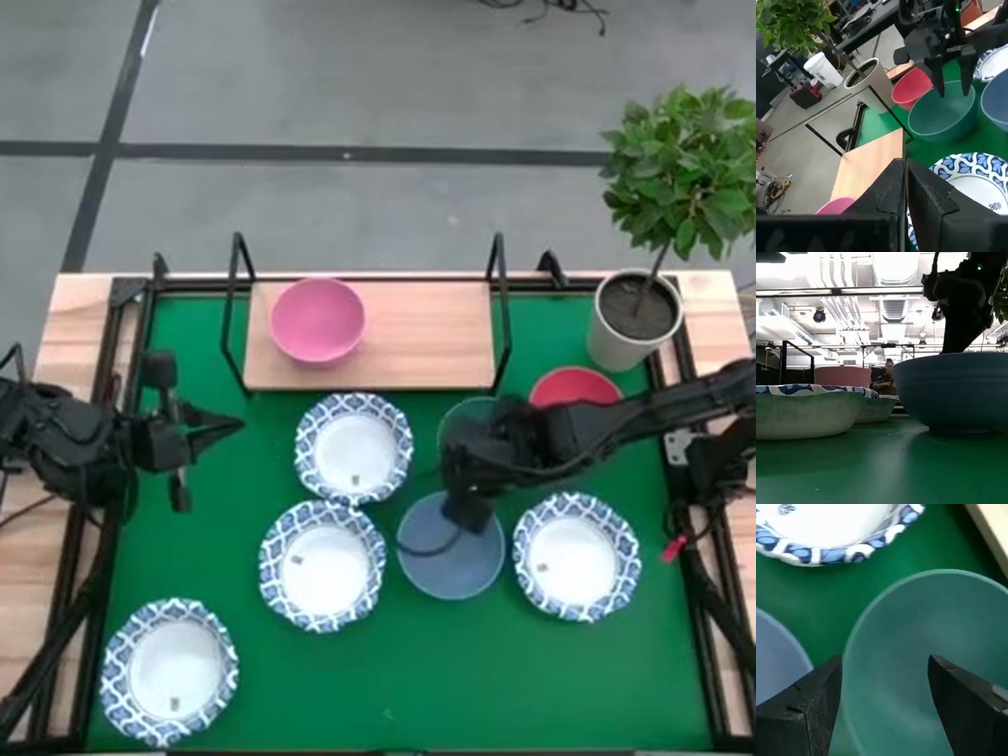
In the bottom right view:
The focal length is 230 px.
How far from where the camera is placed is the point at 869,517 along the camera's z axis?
0.708ft

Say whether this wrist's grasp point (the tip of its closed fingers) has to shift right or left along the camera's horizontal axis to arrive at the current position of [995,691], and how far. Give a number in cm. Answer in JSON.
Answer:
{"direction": "right", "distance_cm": 3.1}

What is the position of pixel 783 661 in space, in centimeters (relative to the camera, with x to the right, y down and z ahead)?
(-8.1, 2.5, 17.9)

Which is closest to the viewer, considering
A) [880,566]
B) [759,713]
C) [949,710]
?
[759,713]

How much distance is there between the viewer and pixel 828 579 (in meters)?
0.208

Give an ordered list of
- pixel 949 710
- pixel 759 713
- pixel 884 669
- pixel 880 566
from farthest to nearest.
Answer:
pixel 880 566, pixel 884 669, pixel 949 710, pixel 759 713

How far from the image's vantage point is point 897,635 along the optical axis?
19.3cm

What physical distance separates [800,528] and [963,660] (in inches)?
7.48

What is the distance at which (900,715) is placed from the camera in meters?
0.192

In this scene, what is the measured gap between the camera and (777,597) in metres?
0.199

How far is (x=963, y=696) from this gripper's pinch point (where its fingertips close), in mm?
41

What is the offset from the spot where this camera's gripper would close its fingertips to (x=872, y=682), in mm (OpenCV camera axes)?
(-12, 24, 76)

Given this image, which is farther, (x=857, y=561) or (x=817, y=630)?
(x=817, y=630)

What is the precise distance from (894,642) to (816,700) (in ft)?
0.432

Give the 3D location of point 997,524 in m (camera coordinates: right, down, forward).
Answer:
(0.097, -0.089, 0.195)

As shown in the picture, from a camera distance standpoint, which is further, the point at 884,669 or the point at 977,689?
the point at 884,669

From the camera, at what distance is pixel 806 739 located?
0.061m

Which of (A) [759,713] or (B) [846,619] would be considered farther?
(B) [846,619]

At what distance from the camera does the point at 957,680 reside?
7.9 cm

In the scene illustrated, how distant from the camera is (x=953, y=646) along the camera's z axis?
20.1 centimetres

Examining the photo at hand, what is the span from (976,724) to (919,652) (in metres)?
0.134

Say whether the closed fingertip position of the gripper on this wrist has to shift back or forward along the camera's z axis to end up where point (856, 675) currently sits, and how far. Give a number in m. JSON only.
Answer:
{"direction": "forward", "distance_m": 0.050}

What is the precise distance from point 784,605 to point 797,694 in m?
0.153

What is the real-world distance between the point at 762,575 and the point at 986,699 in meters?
0.203

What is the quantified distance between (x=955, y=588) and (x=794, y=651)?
0.120 m

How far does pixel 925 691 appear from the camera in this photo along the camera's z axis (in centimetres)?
20.4

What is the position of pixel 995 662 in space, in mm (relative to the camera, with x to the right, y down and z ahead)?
(93, 26, 190)
